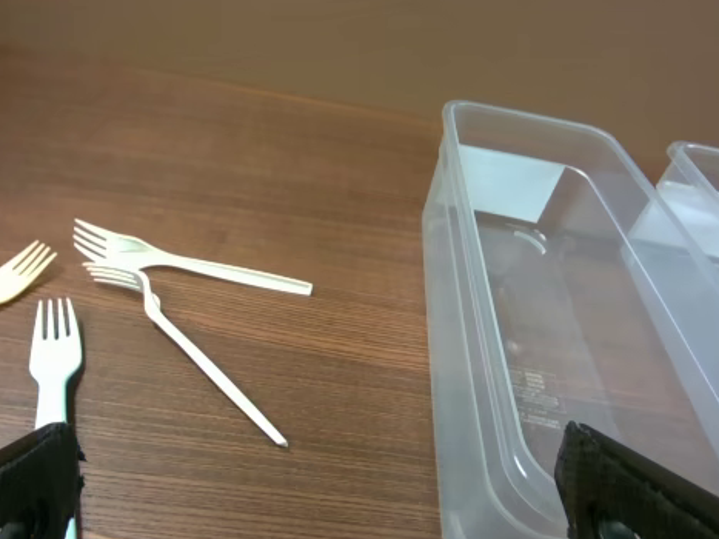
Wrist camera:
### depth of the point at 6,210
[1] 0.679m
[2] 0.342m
[2] 0.342m

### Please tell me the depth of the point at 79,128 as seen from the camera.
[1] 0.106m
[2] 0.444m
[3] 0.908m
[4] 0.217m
[2] 0.444m

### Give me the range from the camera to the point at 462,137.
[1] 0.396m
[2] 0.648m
[1] 0.396m

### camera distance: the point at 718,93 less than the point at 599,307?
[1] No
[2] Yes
[1] No

